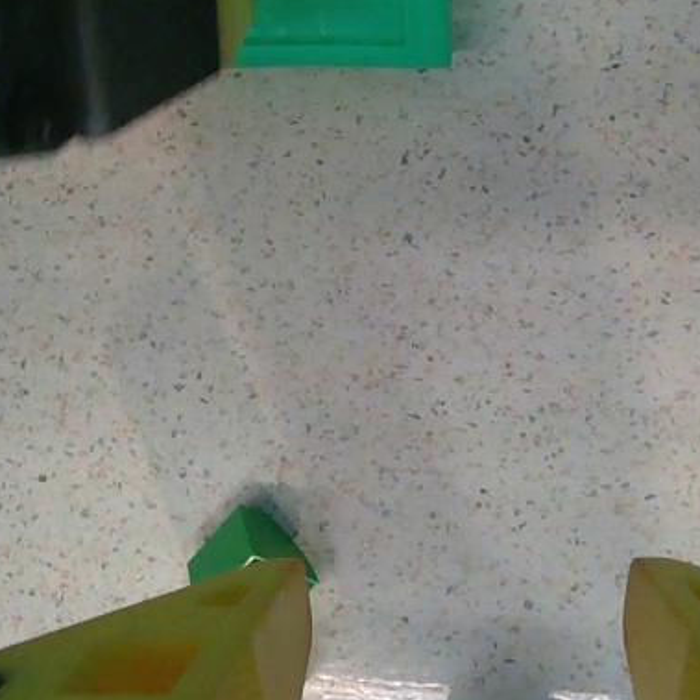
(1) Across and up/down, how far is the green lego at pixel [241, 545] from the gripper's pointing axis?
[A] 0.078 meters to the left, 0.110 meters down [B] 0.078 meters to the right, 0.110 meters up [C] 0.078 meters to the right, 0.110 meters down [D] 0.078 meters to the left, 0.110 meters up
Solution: A
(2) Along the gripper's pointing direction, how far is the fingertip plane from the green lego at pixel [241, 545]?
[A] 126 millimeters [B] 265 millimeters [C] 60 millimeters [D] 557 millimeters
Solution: A
